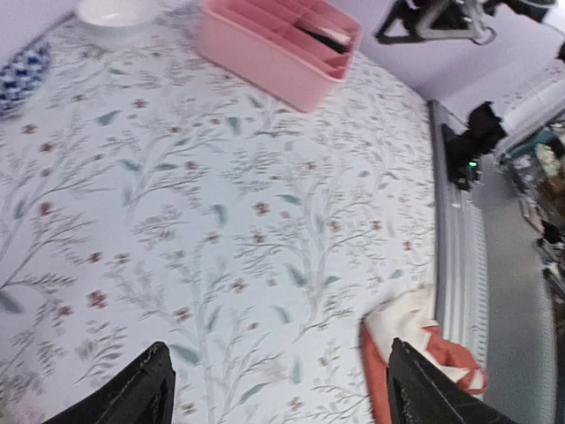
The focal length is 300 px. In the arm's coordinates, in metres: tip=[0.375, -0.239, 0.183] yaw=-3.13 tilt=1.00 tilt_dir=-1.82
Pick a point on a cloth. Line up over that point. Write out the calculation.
Cloth: at (403, 318)
Going straight down, the gripper lands at: (205, 356)
Error right in the image ≈ 0.237 m
Error up in the image ≈ 0.042 m
Image right, in the arm's axes = (cos(yaw), sin(yaw)) = (cos(-3.13), sin(-3.13)) = (-1.000, -0.012)
Image up, in the arm's axes = (-sin(yaw), cos(yaw)) = (0.012, -1.000)
Move = error right * image right + error up * image up = 0.237 * (-1.000, -0.012) + 0.042 * (0.012, -1.000) = (-0.236, -0.045) m
New position = tip + move = (0.375, -0.239) + (-0.236, -0.045) = (0.139, -0.284) m
Length of the move = sqrt((-0.236)^2 + (-0.045)^2) = 0.240 m
Lined up before moving (within 0.02 m)? 0.240 >= 0.02, so no
